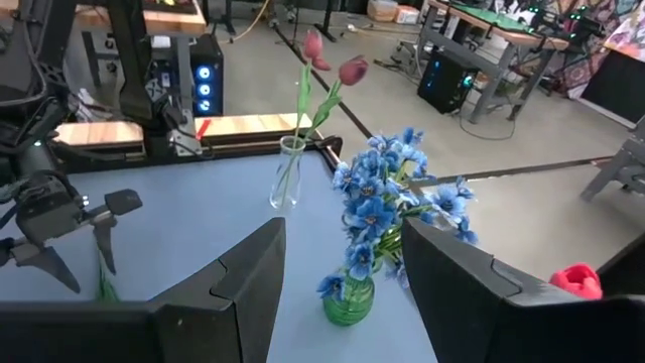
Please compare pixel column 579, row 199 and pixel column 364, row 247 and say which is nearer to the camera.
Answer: pixel column 364, row 247
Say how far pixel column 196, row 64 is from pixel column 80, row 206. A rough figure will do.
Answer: 6 feet
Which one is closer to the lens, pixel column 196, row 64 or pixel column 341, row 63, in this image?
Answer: pixel column 196, row 64
